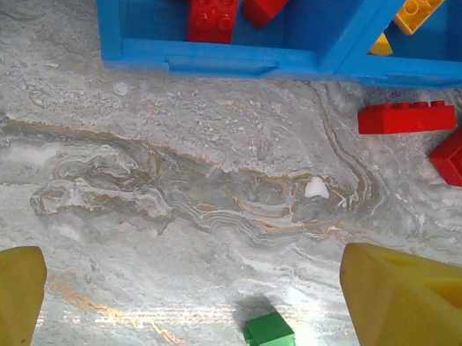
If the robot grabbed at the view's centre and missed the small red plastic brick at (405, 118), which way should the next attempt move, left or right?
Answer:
right
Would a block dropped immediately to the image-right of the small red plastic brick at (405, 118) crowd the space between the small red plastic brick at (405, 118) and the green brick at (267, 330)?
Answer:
no
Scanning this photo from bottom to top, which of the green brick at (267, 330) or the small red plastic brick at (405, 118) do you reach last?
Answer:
the small red plastic brick
